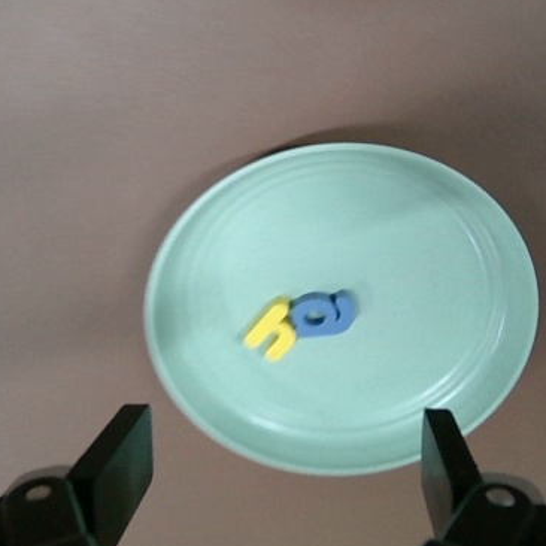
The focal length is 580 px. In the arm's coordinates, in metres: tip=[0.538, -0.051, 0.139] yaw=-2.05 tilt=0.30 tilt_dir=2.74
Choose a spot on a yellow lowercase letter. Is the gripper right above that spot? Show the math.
Yellow lowercase letter: at (272, 331)
Going straight down, the gripper lands at: (296, 242)
Error right in the image ≈ -0.015 m
Error up in the image ≈ -0.053 m
Image right, in the arm's axes = (cos(yaw), sin(yaw)) = (cos(-2.05), sin(-2.05)) = (-0.461, -0.887)
Image up, in the arm's axes = (-sin(yaw), cos(yaw)) = (0.887, -0.461)
Move = error right * image right + error up * image up = -0.015 * (-0.461, -0.887) + (-0.053) * (0.887, -0.461) = (-0.040, 0.038) m
New position = tip + move = (0.538, -0.051) + (-0.040, 0.038) = (0.498, -0.013) m
Distance to move = sqrt((-0.040)^2 + 0.038^2) = 0.055 m
Lined up (within 0.02 m)? 0.055 >= 0.02, so no
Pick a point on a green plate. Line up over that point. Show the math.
Green plate: at (437, 297)
Going straight down, the gripper lands at: (296, 242)
Error right in the image ≈ 0.076 m
Error up in the image ≈ -0.035 m
Image right, in the arm's axes = (cos(yaw), sin(yaw)) = (cos(-2.05), sin(-2.05)) = (-0.461, -0.887)
Image up, in the arm's axes = (-sin(yaw), cos(yaw)) = (0.887, -0.461)
Move = error right * image right + error up * image up = 0.076 * (-0.461, -0.887) + (-0.035) * (0.887, -0.461) = (-0.066, -0.051) m
New position = tip + move = (0.538, -0.051) + (-0.066, -0.051) = (0.472, -0.102) m
Distance to move = sqrt((-0.066)^2 + (-0.051)^2) = 0.083 m
Lined up to begin with (within 0.02 m)? 0.083 >= 0.02, so no
